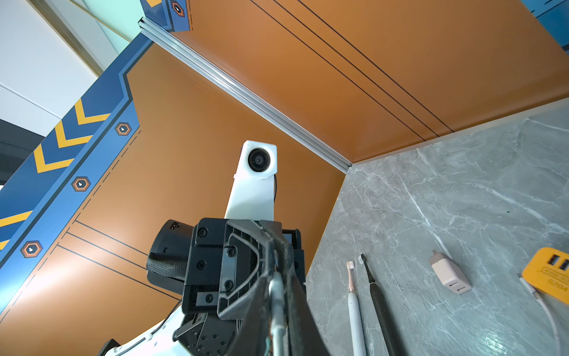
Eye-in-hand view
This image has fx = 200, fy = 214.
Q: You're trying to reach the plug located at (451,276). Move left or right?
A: right
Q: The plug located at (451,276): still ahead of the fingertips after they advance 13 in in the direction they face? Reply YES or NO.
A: NO
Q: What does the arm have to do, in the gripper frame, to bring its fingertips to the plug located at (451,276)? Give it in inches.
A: right: 10.6 in, then down: 7.3 in, then forward: 6.0 in
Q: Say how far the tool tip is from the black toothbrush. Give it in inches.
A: approximately 15.9 in
